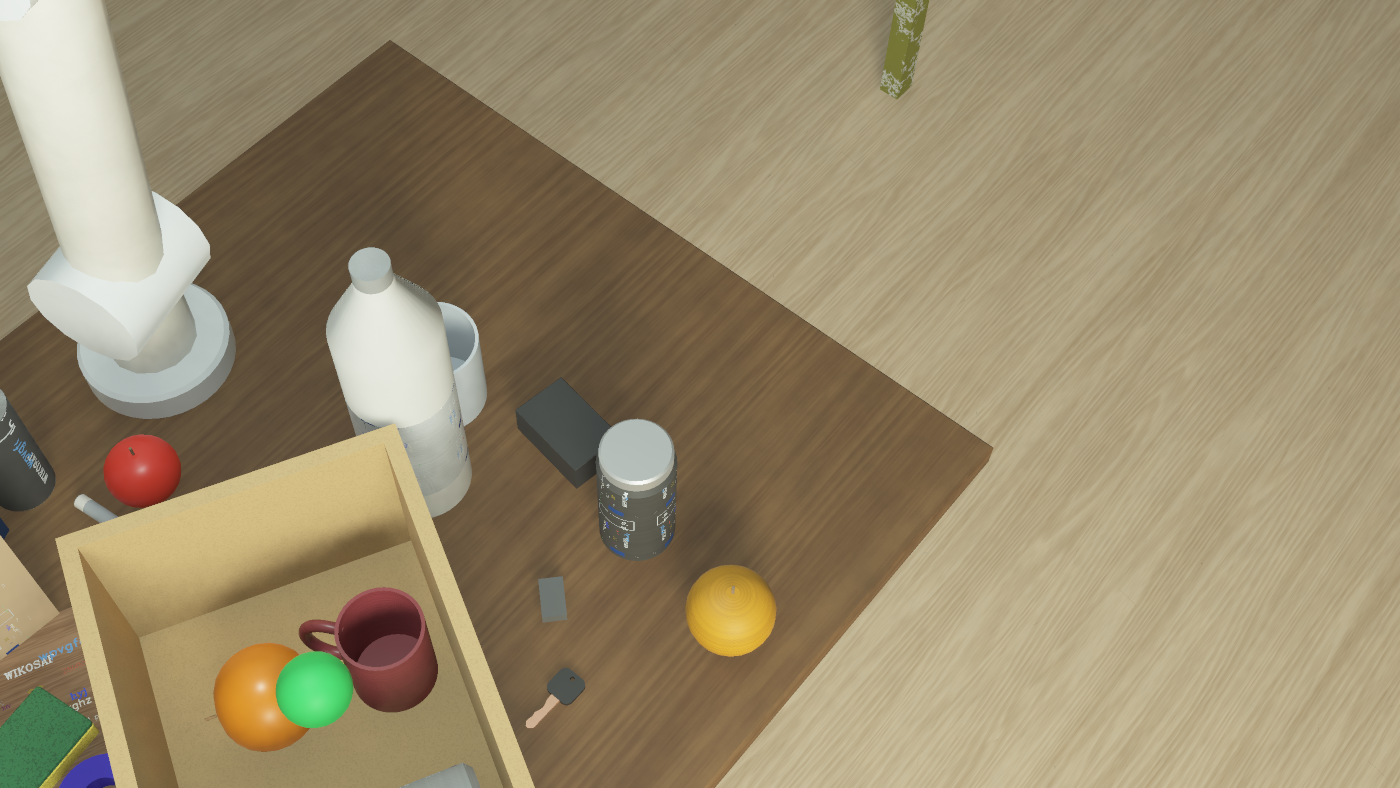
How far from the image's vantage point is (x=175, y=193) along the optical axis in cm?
249.0

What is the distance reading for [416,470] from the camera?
1306 mm

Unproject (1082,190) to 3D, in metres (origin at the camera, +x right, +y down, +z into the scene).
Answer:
(0.612, -0.326, 2.545)

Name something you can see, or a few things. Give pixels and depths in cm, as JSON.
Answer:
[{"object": "ball", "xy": [314, 689], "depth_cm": 116.8}, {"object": "key", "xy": [558, 693], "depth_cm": 129.5}]

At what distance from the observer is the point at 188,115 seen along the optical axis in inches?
101.35

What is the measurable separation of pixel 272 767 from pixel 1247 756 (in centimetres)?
132.8

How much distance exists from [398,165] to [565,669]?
0.566 meters

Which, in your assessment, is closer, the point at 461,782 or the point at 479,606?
the point at 461,782

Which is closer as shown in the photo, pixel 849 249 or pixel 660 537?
pixel 660 537

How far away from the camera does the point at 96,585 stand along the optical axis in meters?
1.193

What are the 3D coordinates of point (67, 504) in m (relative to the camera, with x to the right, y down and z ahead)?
(-0.547, 0.096, 1.376)

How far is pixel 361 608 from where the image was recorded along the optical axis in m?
1.253

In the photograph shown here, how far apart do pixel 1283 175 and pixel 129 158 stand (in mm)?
1958

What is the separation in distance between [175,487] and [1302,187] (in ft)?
6.243

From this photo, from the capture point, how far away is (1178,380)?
2.359 m

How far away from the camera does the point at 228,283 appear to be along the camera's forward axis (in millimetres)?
1504

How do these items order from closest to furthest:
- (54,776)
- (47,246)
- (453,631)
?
(453,631)
(54,776)
(47,246)

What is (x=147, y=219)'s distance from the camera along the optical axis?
1.258m
